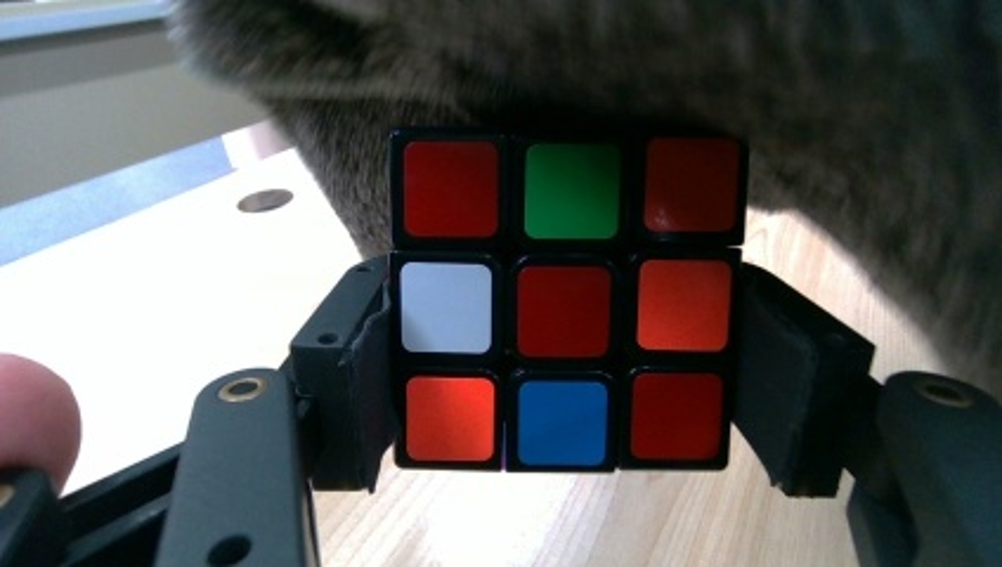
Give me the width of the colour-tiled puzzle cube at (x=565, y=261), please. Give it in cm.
Something like 6.0 cm.
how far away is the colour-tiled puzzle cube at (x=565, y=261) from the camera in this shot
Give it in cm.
The colour-tiled puzzle cube at (x=565, y=261) sits about 8.9 cm away.
